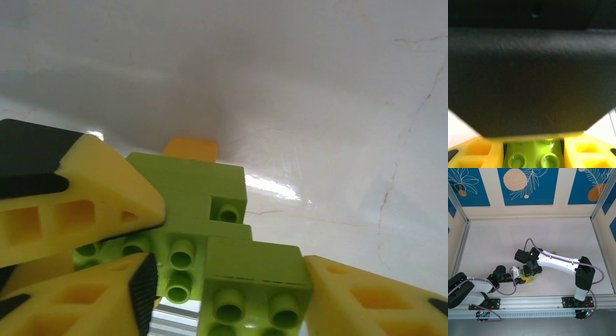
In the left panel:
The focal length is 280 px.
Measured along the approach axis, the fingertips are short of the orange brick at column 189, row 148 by 0.091 meters.
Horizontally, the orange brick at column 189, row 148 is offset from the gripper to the left.
